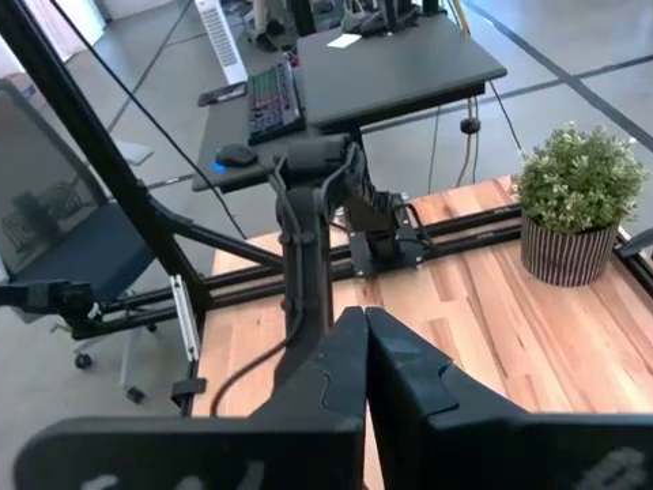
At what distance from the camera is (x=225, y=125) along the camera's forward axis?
4.204 feet

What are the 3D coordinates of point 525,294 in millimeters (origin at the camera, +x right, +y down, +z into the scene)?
(322, 80, 710)

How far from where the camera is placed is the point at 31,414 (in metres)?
1.813

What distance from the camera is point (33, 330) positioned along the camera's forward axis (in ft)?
7.277

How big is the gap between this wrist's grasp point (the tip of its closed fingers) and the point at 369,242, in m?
0.703

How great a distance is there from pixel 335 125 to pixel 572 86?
254.5 centimetres

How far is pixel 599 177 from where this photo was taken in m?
0.583

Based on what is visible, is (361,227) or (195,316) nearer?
(361,227)

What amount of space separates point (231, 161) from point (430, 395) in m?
1.090

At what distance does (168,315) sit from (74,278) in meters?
0.872

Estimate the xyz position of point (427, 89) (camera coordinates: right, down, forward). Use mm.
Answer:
(228, -352, 995)

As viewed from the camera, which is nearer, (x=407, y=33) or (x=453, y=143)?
(x=407, y=33)

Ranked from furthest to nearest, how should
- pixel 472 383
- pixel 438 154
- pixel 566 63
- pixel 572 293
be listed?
pixel 566 63 > pixel 438 154 > pixel 572 293 > pixel 472 383

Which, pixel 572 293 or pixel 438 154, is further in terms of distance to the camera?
pixel 438 154

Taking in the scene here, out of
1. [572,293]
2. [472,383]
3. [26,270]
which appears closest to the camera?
[472,383]

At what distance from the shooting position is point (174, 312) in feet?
2.806

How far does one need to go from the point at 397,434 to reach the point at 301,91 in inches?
50.83

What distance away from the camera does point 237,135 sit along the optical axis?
120.7cm

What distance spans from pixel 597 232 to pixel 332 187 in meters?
0.420

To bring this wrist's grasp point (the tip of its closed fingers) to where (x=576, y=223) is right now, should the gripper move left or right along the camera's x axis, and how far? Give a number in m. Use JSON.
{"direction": "right", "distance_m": 0.332}

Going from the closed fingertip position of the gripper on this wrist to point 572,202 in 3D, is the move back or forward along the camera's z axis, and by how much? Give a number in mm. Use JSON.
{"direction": "forward", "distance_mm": 473}

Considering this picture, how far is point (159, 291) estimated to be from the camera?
0.889 m

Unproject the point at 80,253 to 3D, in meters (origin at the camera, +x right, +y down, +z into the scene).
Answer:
(-0.916, 0.033, 1.627)

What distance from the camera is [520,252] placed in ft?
2.552

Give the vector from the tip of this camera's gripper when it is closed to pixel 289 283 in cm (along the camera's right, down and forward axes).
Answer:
(-4.5, 1.7, 30.8)

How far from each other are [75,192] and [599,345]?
1829 millimetres

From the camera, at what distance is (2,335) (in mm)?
2240
